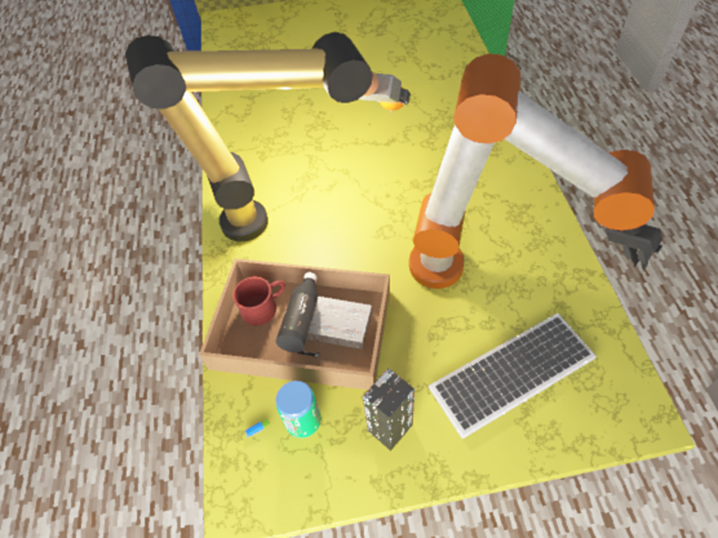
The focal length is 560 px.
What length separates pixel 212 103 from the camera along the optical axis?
71.96 inches

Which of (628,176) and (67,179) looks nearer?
(628,176)

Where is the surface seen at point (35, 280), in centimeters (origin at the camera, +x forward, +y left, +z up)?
(227.0, 128.3, -4.5)

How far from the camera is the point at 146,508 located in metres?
1.744

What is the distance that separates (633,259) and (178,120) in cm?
101.7

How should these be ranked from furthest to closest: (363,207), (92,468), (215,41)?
(215,41) → (92,468) → (363,207)

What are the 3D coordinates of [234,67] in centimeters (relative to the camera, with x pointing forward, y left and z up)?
(107.7, 24.0, 38.9)

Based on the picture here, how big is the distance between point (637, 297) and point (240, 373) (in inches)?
60.02

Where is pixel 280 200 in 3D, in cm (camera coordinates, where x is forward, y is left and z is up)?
(156.6, 21.8, 19.2)

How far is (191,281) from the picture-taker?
2.218m

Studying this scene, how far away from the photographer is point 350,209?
5.024 feet

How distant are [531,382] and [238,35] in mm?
1614

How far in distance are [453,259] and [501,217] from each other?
0.721 ft

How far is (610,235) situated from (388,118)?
831 mm

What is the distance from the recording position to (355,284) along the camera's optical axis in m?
1.359

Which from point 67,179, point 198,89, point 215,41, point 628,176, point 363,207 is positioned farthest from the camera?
point 67,179

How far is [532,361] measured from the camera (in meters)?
1.223

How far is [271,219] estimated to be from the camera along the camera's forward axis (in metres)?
1.528

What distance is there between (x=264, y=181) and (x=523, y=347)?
0.857 meters

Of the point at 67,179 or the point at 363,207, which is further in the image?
the point at 67,179

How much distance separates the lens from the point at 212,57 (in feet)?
3.528

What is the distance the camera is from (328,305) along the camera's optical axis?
1315 mm
